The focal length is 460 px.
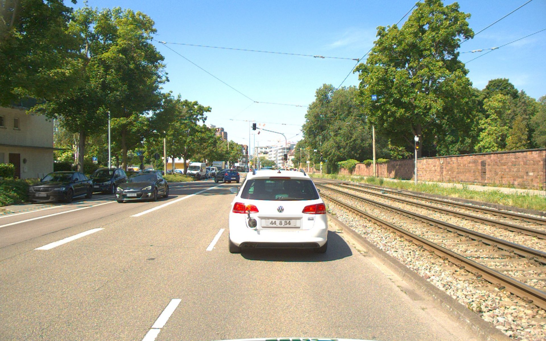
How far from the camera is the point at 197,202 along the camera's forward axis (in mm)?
20298

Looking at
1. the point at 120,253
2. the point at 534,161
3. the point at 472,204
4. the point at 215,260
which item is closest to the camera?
the point at 215,260

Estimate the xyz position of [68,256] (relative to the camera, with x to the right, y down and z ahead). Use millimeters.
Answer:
(-3492, 1411, 7683)

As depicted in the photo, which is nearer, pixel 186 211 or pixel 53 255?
pixel 53 255

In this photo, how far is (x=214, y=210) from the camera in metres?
16.0

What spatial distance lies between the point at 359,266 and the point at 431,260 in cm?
136

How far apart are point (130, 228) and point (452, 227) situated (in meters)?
8.09

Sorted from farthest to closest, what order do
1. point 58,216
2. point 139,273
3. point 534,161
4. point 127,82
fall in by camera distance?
1. point 127,82
2. point 534,161
3. point 58,216
4. point 139,273

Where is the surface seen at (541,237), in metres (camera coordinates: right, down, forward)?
(5.84, 1.48, 10.17)

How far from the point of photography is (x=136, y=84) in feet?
110

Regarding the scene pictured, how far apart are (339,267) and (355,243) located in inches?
93.5

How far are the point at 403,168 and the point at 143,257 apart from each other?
44.1 metres

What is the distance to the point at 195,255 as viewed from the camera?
788 cm

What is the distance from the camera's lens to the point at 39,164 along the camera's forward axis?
39478 millimetres

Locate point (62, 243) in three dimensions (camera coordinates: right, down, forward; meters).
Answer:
(-4.16, 1.40, 8.88)

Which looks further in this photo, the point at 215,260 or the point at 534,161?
the point at 534,161

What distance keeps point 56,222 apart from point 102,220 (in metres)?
1.31

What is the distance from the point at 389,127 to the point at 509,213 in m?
29.9

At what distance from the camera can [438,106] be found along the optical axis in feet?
126

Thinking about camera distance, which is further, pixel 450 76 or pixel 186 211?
pixel 450 76

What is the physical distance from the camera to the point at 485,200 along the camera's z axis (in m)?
18.3

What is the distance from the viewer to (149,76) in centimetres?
3485

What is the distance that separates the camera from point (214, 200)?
21.1 m
